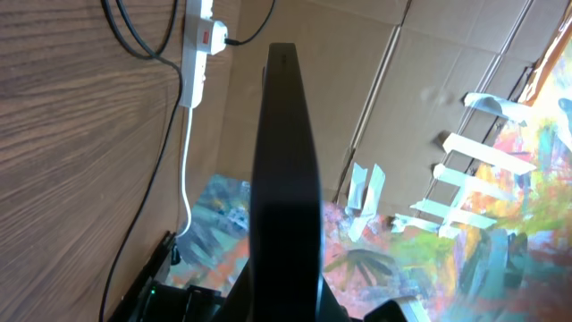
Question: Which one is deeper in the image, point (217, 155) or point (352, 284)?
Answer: point (217, 155)

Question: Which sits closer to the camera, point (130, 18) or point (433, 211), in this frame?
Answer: point (130, 18)

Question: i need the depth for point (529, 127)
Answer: 94.0 centimeters

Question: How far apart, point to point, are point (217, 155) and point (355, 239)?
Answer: 62.4 centimeters

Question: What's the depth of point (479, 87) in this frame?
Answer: 89.0 centimeters

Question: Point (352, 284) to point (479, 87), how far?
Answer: 102.6 centimeters

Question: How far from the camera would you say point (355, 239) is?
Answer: 114.7 centimeters

